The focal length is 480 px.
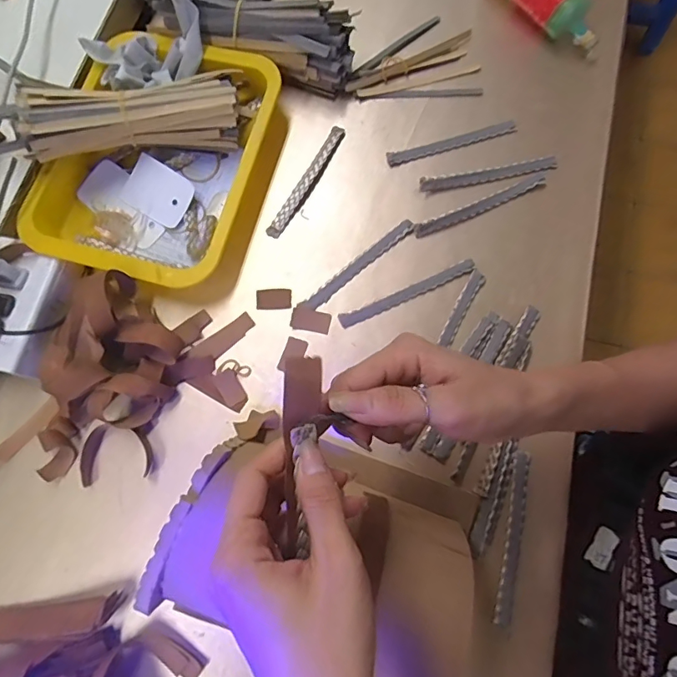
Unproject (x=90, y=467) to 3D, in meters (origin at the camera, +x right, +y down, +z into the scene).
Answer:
(-0.216, 0.112, 0.431)

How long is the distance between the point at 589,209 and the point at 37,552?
59.6cm

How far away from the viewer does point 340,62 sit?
47.6cm

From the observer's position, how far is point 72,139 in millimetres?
435

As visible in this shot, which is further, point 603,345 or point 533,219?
point 603,345

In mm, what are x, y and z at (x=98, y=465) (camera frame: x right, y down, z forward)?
(-211, 111, 434)

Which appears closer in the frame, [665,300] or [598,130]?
[598,130]

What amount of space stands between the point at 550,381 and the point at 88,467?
0.383m

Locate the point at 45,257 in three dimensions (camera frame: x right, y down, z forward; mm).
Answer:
(-271, -76, 446)

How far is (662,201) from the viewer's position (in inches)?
48.95

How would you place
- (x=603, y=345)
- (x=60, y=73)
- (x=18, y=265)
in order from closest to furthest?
(x=18, y=265)
(x=60, y=73)
(x=603, y=345)

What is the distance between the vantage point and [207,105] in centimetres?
44.7

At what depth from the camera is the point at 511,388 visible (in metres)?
0.270

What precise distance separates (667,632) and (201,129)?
0.507 metres

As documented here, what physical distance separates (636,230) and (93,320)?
1.319 m

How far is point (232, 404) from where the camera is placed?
1.457ft

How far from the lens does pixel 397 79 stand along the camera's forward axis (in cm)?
50.7

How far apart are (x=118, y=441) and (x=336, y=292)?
239 mm

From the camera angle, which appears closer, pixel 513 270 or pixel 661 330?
pixel 513 270

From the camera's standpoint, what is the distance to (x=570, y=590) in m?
0.405

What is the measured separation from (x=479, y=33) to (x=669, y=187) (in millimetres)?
1019

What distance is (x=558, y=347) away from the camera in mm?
445

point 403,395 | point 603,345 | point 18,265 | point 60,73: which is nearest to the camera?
point 403,395
